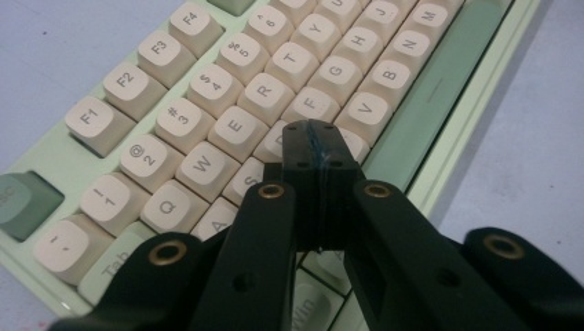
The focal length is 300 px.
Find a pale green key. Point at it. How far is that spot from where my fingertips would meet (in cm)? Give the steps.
Where the fingertips would meet: pixel (305, 152), depth: about 10.8 cm
Pale green key: pixel (407, 139), depth: about 11.0 cm
Ahead = object depth - fingertip depth = 11.0 - 10.8 = 0.2 cm
Right of the fingertips: about 3.8 cm
Down from the fingertips: about -0.5 cm
Distance = sqrt(ahead^2 + right^2 + down^2) = sqrt(0.2^2 + 3.8^2 + (-0.5)^2) = 3.8 cm
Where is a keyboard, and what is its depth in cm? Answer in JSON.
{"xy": [386, 68], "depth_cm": 12.1}
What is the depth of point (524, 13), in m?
0.138
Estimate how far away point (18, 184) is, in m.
0.101
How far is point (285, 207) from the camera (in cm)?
7.0
